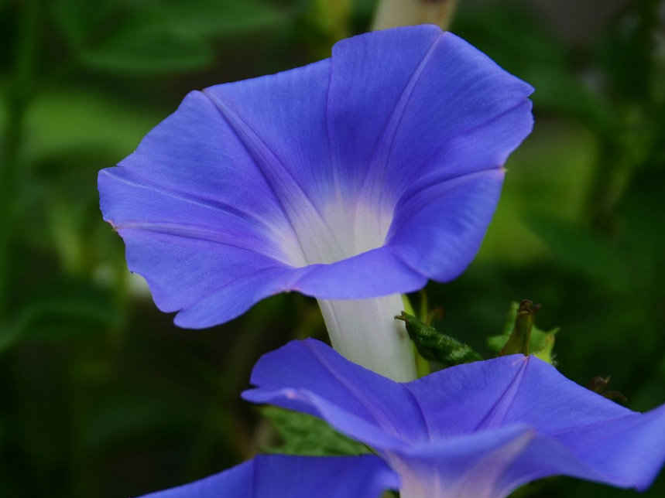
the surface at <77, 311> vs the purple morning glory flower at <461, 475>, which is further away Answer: the surface at <77, 311>
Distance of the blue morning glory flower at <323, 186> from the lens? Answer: roughly 0.268 m
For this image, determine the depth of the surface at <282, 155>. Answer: roughly 0.264 m
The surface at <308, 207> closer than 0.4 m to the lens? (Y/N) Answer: Y
